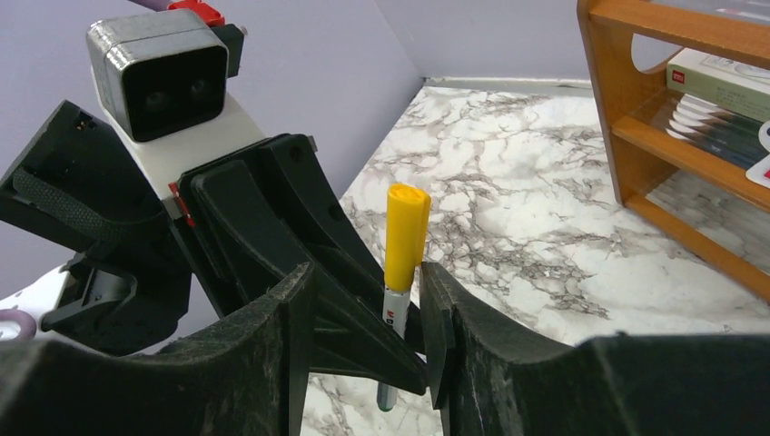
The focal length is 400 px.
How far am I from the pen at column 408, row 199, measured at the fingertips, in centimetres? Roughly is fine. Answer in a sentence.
The Euclidean distance from the gripper fingertips to the pen at column 408, row 199 is 4 centimetres.
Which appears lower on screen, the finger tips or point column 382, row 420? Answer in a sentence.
Point column 382, row 420 is lower in the photo.
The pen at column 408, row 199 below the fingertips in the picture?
No.
